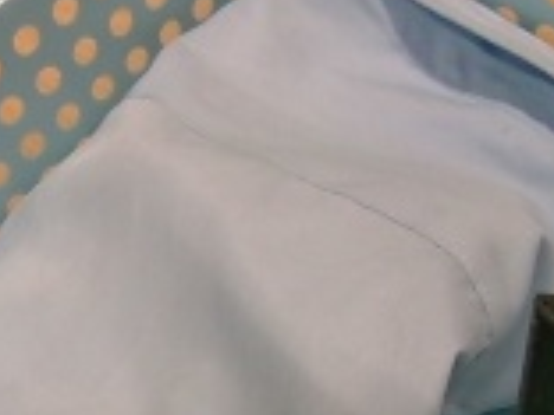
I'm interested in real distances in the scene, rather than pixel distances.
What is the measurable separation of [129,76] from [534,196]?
0.426 ft

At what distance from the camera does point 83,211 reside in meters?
0.214

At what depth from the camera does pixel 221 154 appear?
193mm

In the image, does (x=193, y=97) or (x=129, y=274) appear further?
(x=193, y=97)

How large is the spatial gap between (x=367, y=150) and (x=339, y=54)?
42 mm

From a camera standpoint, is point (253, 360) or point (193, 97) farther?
point (193, 97)

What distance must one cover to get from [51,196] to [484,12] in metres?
0.142

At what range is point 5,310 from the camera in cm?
20.8

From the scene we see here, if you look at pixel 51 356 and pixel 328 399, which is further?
pixel 51 356

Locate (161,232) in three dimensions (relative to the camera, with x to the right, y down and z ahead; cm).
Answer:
(-2.8, 0.6, 18.6)

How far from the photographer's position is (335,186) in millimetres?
180

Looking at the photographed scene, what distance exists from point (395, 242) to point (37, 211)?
119 mm

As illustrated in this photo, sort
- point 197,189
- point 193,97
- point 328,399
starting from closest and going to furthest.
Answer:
1. point 328,399
2. point 197,189
3. point 193,97

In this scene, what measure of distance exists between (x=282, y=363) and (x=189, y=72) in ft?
0.399

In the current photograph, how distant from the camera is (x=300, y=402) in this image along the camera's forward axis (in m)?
0.141

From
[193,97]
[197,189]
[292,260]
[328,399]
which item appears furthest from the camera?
[193,97]

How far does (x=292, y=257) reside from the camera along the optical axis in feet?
0.537

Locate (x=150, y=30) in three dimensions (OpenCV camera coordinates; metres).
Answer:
(-0.042, -0.058, 0.256)

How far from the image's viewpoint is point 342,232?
6.55 inches

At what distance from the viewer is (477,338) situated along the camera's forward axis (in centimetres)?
14.2

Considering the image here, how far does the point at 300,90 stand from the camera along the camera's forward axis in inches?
9.67

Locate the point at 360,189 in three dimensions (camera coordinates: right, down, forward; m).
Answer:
(0.018, -0.004, 0.178)
